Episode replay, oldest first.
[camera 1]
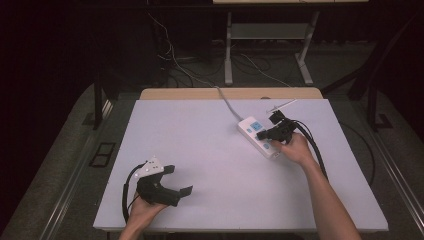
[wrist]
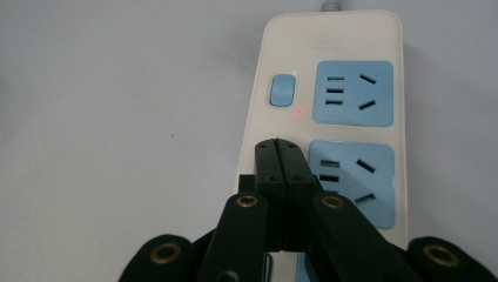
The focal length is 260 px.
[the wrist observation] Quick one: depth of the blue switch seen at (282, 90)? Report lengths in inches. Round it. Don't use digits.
five inches

